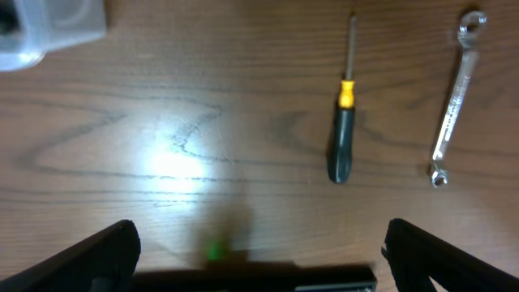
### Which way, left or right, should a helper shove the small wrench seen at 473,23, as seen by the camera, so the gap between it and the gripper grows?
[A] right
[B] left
[A]

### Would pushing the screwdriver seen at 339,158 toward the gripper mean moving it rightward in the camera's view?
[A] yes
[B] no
[B]

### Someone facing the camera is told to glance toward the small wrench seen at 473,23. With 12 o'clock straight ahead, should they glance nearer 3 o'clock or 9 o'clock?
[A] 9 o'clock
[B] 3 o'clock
[A]

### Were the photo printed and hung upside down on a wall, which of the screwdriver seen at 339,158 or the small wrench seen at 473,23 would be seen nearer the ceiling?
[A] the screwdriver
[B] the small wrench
[A]

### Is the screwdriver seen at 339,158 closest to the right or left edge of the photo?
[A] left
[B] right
[B]

